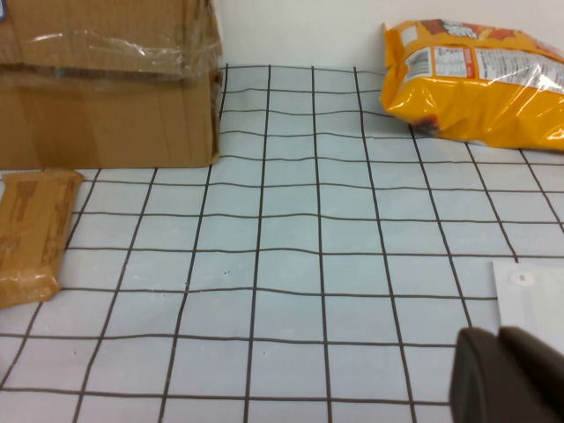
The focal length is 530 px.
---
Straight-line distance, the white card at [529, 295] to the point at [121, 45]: 33.8 cm.
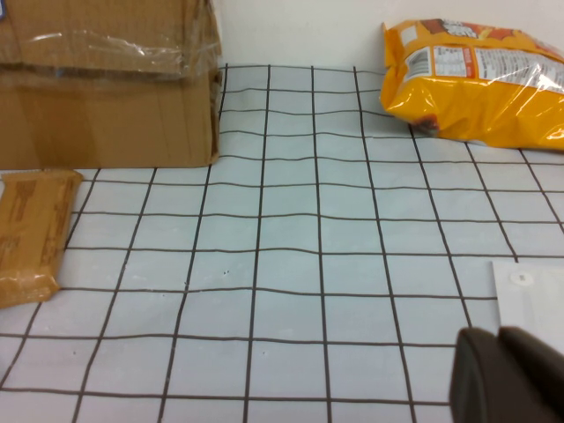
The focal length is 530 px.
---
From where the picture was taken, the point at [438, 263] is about 40.3 cm away.
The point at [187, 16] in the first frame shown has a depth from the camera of 37.3 cm.
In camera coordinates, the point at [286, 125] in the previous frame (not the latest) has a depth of 53.7 cm.
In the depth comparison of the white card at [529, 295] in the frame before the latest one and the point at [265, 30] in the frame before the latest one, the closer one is the white card at [529, 295] in the frame before the latest one.
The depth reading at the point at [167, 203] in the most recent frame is 44.6 cm.
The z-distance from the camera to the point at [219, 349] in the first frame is 34.4 cm.
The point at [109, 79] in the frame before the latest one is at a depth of 40.2 cm.
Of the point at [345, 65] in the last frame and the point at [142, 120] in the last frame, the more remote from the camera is the point at [345, 65] in the last frame.
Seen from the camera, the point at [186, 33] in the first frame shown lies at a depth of 38.0 cm.
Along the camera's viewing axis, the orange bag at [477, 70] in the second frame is 47.2 cm out.
